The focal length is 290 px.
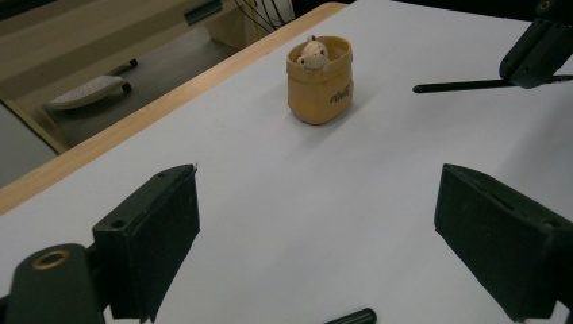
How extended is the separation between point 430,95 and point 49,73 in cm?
140.4

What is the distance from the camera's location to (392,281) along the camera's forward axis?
228 millimetres

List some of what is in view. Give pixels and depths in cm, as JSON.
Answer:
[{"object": "tan cup", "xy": [320, 80], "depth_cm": 32.1}]

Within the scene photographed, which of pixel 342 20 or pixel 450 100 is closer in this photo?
pixel 450 100

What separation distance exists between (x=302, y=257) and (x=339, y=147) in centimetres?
13.6

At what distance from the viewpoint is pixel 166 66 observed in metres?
1.928

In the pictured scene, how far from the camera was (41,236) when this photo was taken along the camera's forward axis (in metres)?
0.318

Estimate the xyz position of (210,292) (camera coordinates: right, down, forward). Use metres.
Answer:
(-0.065, 0.110, 0.247)

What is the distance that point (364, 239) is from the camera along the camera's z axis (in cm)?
25.5

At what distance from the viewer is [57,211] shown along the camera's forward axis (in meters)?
0.341

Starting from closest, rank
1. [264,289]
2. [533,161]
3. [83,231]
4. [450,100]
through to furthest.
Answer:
[264,289] → [533,161] → [83,231] → [450,100]

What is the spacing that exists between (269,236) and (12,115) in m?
1.358

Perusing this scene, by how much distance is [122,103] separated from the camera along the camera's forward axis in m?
1.708

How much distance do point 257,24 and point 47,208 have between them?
5.095 ft

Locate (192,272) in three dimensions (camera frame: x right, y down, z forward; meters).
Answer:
(-0.084, 0.099, 0.261)

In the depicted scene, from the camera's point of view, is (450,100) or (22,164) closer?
(450,100)

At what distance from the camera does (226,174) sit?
33.7cm

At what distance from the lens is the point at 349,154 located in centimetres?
32.5
